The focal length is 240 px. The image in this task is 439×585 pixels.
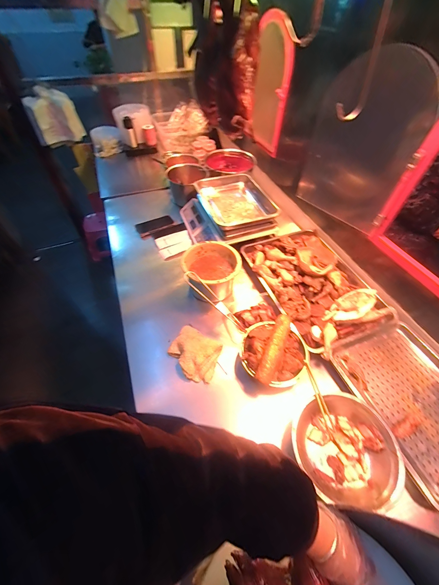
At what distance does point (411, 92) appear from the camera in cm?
90.5

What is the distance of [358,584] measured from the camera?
1.193ft

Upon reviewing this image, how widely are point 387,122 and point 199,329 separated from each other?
3.692 ft

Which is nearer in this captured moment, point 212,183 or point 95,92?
point 212,183

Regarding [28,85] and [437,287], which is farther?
[28,85]

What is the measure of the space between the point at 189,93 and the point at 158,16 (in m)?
0.582

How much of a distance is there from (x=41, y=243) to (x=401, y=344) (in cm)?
280.8

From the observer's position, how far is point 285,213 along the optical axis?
4.825 feet

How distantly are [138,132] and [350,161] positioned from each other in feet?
4.223

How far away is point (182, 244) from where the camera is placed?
3.460 ft

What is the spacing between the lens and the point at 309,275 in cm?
84.9

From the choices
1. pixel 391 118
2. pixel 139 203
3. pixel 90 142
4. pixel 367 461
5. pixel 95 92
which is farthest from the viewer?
pixel 90 142

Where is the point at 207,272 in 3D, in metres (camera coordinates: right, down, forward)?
(-0.042, -0.071, 0.852)

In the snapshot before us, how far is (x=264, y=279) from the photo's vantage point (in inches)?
34.09

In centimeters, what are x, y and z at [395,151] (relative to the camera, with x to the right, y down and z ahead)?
(73.2, -58.6, 100.9)

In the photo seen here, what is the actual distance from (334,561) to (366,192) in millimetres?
1283

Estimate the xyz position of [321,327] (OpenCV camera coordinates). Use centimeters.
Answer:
(30.9, 10.7, 73.7)

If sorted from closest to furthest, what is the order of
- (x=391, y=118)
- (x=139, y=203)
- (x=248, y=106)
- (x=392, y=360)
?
(x=248, y=106), (x=392, y=360), (x=391, y=118), (x=139, y=203)

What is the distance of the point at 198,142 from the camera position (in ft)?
4.839

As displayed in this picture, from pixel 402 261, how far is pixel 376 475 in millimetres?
566

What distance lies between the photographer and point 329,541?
1.115ft

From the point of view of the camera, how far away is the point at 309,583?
355 mm

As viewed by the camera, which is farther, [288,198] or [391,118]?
[288,198]
